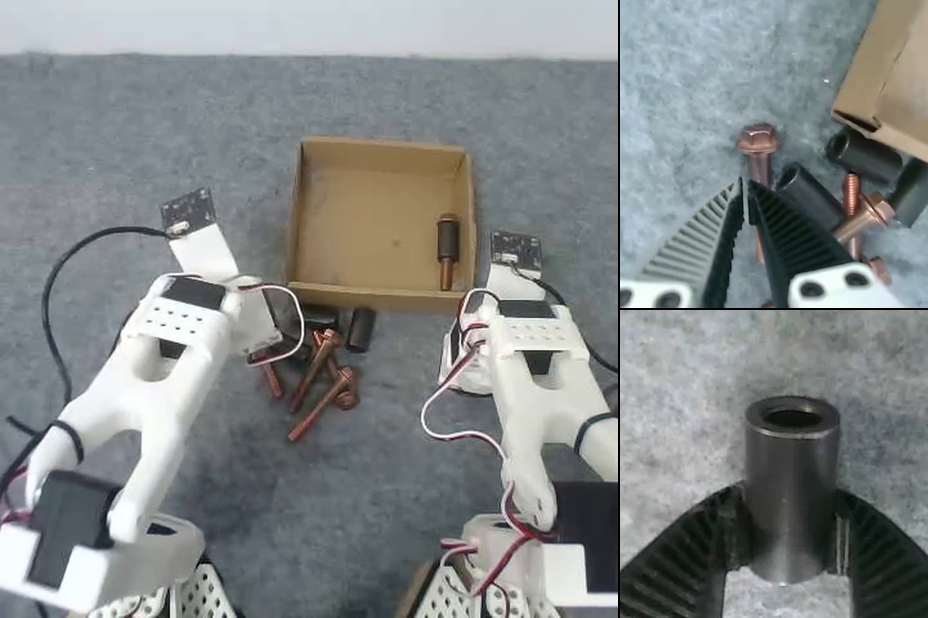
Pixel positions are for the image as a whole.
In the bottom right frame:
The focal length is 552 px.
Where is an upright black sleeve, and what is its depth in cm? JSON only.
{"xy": [791, 476], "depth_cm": 10.2}
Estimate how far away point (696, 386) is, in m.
0.116
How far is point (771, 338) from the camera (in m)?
0.112
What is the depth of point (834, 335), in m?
0.111
